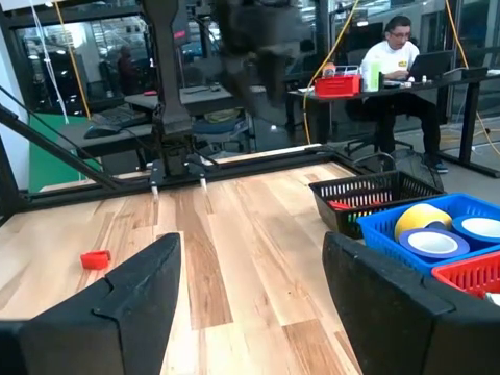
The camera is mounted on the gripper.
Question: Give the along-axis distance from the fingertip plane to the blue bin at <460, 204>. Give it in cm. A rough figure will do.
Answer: Approximately 29 centimeters

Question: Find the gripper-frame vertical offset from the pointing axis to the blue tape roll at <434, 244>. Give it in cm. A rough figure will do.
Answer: Down 11 centimeters

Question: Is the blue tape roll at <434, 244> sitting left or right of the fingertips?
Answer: Right

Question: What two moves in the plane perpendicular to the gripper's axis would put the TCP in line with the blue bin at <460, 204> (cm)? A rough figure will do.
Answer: Right 28 centimeters, down 11 centimeters

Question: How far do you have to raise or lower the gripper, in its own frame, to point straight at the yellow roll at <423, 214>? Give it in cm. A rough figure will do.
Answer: Down 11 centimeters

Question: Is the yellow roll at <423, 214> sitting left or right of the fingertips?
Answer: Right

